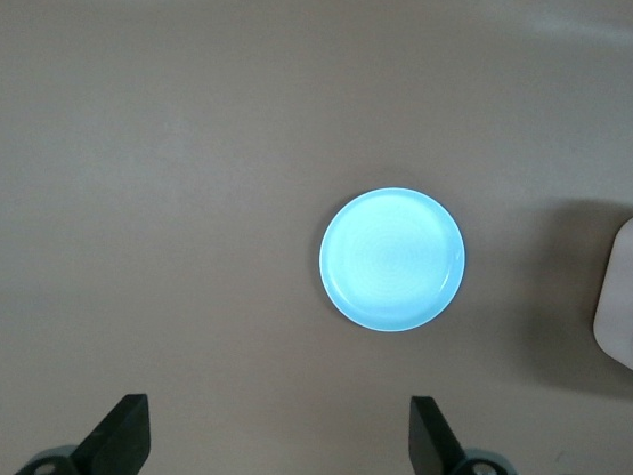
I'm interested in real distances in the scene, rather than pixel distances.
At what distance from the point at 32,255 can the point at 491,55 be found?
0.657 m

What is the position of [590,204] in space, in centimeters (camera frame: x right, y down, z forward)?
(35.8, -4.2, 58.3)

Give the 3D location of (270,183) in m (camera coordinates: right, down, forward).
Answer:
(-0.060, -0.070, 0.580)

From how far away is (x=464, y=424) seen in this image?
60.1cm

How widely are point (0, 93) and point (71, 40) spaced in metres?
0.117

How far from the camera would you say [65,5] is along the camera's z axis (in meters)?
0.564

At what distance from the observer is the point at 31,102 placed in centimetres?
57.2

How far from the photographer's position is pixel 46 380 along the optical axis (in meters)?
0.596

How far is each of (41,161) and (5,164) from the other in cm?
5.0

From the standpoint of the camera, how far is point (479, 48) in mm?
570

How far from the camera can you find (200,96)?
57.3 cm

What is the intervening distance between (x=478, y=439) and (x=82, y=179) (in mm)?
641

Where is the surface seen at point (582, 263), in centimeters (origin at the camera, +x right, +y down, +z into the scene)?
(35.2, 3.4, 58.7)

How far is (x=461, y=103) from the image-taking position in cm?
57.5

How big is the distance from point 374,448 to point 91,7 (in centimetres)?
69.3

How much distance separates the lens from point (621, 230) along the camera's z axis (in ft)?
1.900

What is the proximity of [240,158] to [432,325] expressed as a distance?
33.9 centimetres

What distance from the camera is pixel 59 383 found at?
1.957 ft
